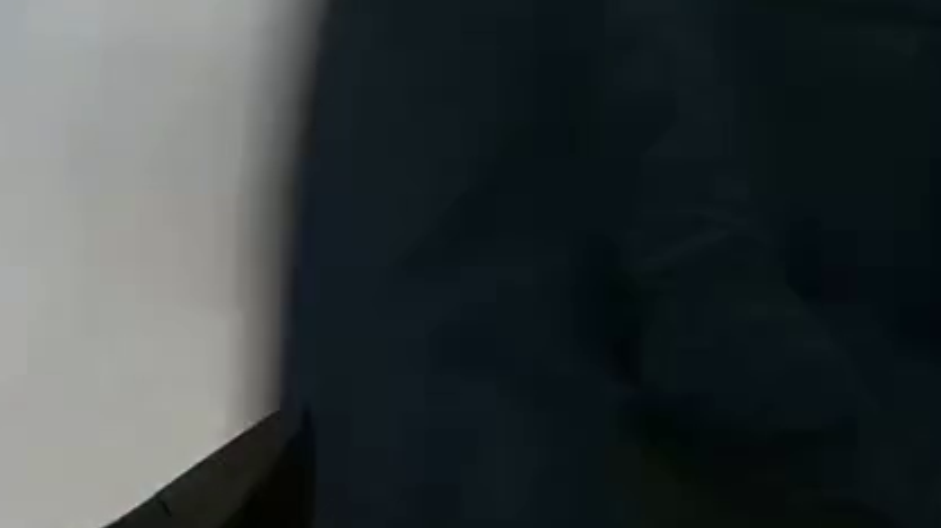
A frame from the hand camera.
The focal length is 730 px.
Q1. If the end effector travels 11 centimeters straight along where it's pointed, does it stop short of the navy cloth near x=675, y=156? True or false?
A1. false

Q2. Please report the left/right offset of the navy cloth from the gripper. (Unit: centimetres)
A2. The lateral move that lines the hand up with the navy cloth is 5.9 centimeters to the right.

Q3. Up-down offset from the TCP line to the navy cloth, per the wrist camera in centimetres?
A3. In the eye-in-hand camera, the up/down gap between the gripper's aim and the navy cloth is 2.9 centimeters up.

